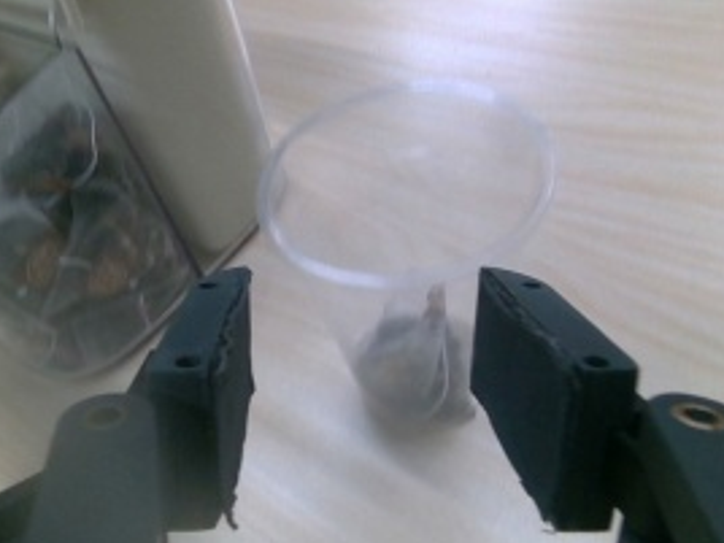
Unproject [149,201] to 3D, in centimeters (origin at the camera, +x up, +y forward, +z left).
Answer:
(2.5, 20.6, 7.6)

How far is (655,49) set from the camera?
1.014ft

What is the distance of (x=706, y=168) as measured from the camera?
0.831 feet

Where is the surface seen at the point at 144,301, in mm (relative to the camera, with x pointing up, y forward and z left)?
(-12, 223, 85)

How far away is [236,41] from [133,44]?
0.051 meters

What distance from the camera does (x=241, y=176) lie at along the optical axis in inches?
9.59

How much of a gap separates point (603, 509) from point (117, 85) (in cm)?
17.9

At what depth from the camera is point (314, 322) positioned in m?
0.235

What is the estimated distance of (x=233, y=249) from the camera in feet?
0.850

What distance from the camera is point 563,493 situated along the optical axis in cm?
7.6

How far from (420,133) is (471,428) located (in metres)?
0.110

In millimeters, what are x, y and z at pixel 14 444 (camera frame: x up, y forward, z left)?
(-68, 217, 136)

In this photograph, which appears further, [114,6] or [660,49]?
[660,49]

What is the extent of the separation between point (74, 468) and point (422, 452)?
15.2 centimetres

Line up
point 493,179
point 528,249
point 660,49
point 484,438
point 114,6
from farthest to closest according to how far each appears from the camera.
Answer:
point 660,49 > point 528,249 > point 484,438 > point 114,6 > point 493,179

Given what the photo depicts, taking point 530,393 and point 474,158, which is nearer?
point 530,393

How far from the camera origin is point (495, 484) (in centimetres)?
18.9

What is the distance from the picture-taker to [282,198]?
0.407ft

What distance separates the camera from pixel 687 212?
241 mm

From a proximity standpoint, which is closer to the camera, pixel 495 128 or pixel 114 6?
pixel 495 128

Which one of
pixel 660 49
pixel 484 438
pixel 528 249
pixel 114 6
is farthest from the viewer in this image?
pixel 660 49

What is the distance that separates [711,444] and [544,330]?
0.077ft

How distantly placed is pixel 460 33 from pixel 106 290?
0.828 ft
